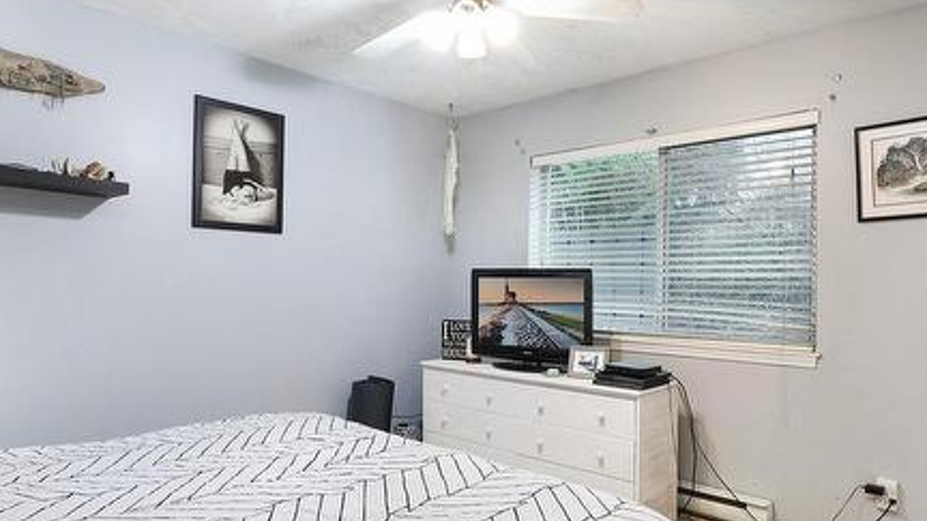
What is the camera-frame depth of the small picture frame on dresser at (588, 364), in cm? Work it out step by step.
Edges: (568, 362), (607, 362)
Real size parallel to the image plane ≈ 21.1 cm
Size in pixels = 607 - 568 = 39 px
Focal length ≈ 610 px
Distance from the camera = focal length × real size / size in pixels = 610 × 21.1 / 39 = 330.0 cm
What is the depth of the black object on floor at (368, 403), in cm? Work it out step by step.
Edges: (372, 375), (372, 428)
Real size parallel to the image plane ≈ 31.2 cm
Size in pixels = 428 - 375 = 53 px
Distance from the camera = focal length × real size / size in pixels = 610 × 31.2 / 53 = 359.1 cm
